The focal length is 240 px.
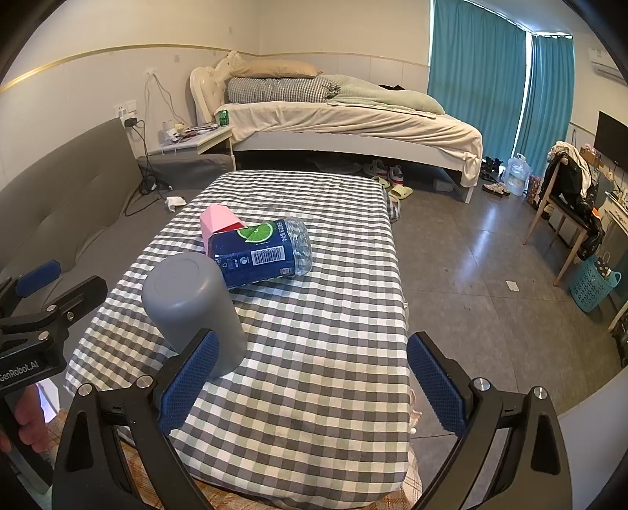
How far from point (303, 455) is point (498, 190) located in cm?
263.6

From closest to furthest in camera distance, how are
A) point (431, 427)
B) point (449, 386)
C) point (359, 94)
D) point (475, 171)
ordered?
point (449, 386)
point (431, 427)
point (475, 171)
point (359, 94)

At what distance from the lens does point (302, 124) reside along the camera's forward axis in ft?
4.803

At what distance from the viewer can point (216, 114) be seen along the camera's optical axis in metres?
1.423

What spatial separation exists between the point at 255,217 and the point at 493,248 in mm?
1451

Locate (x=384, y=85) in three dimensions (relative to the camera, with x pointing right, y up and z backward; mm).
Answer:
(809, 2053, -2155)

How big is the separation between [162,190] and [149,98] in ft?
2.228

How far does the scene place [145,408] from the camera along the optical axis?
5.1 cm

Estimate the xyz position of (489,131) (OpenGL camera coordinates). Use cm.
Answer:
(242.8, 183.1, -232.5)

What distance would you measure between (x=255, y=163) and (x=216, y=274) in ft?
6.196

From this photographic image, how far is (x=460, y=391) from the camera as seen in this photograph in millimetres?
61

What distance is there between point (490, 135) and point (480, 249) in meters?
2.546

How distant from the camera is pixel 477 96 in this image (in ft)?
6.777

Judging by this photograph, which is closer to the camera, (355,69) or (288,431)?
(288,431)

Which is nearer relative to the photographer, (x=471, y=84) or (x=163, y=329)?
(x=163, y=329)

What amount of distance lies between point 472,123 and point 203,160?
3303 millimetres

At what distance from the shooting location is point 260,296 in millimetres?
274

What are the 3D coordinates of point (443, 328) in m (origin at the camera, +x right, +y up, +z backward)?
(0.498, -0.250, -0.815)

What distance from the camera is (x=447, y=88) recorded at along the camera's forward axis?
212.3 centimetres

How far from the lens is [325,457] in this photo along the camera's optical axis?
0.146 metres

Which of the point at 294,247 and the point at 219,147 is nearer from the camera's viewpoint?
the point at 294,247

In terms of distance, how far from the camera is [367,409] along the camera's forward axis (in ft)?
0.584

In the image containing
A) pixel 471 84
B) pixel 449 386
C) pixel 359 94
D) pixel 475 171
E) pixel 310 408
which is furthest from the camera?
pixel 471 84
